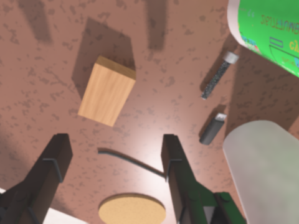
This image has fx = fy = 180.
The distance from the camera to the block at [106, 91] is 0.130 metres.
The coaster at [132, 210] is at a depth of 0.259 metres.
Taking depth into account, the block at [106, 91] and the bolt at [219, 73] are 0.085 metres apart.
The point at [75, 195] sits 0.238 metres from the camera.
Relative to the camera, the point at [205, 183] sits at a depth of 0.231 metres.
